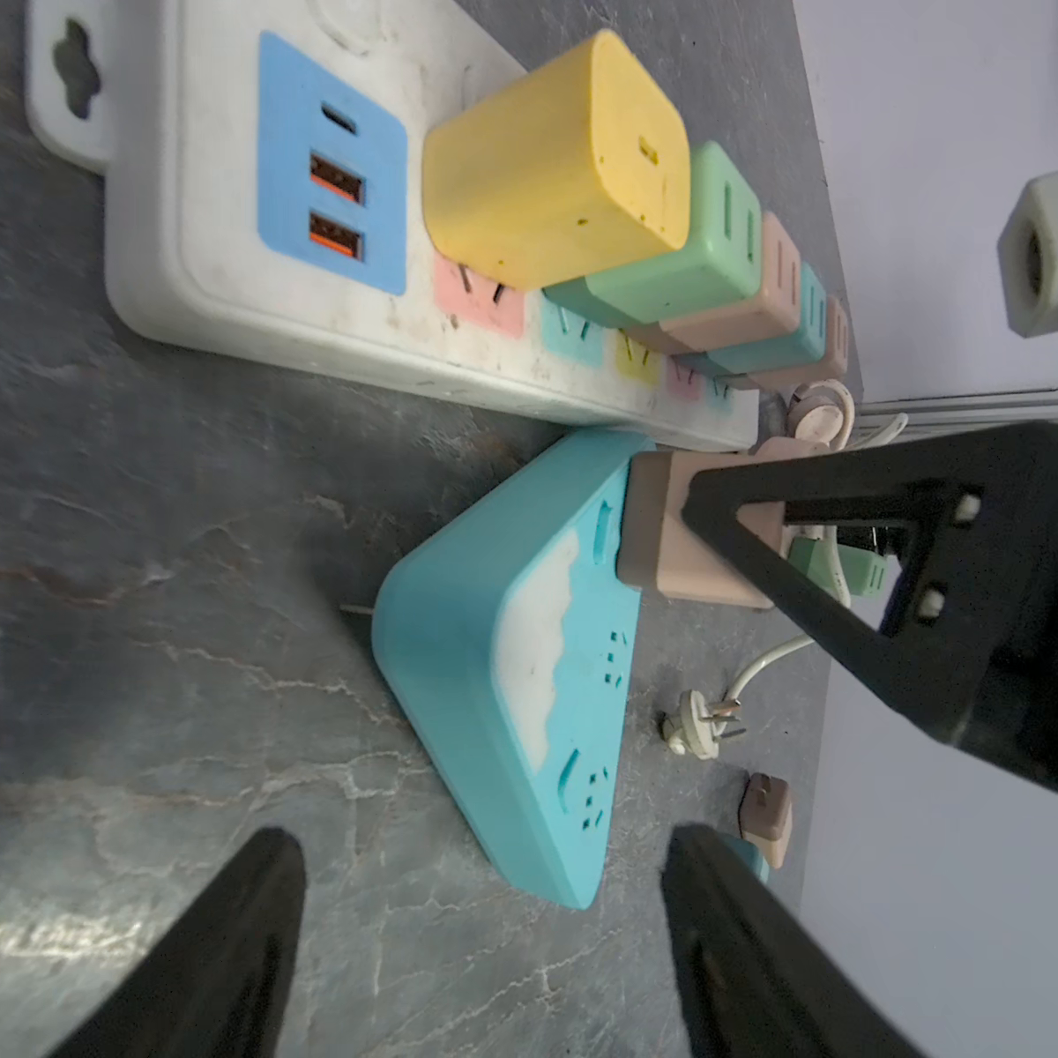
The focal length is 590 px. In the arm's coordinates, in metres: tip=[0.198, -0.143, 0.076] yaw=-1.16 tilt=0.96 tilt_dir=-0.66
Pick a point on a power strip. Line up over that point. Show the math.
Power strip: at (246, 273)
Going straight down, the gripper lands at: (256, 748)
Gap right in the image: about -0.017 m
Gap up in the image: about 0.088 m
Image right, in the arm's axes = (cos(yaw), sin(yaw)) = (cos(-1.16), sin(-1.16)) = (0.399, -0.917)
Image up, in the arm's axes = (-sin(yaw), cos(yaw)) = (0.917, 0.399)
Move = gap right * image right + gap up * image up = -0.017 * (0.399, -0.917) + 0.088 * (0.917, 0.399) = (0.074, 0.051) m
Goal = tip + move = (0.198, -0.143) + (0.074, 0.051) = (0.272, -0.092) m
Distance to move = sqrt(0.074^2 + 0.051^2) = 0.090 m
Already lined up (within 0.02 m)? 0.090 >= 0.02, so no
